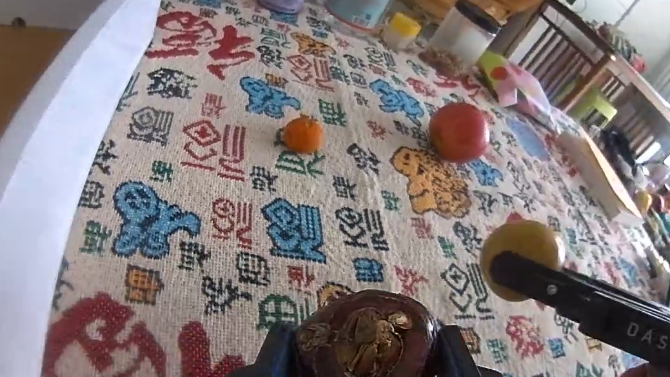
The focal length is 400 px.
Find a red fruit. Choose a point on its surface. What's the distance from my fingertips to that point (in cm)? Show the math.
Where the fingertips would meet: pixel (361, 336), depth ~ 13.1 cm
Red fruit: pixel (458, 130), depth ~ 39.1 cm
Ahead = object depth - fingertip depth = 39.1 - 13.1 = 26.0 cm
Right of the fingertips ~ 9.9 cm
Down from the fingertips ~ -14.0 cm
Total distance = sqrt(ahead**2 + right**2 + down**2) = sqrt(26.0**2 + 9.9**2 + (-14.0)**2) = 31.1 cm
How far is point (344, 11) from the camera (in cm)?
49.4
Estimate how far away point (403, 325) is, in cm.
11.3
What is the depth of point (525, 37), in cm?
220.6
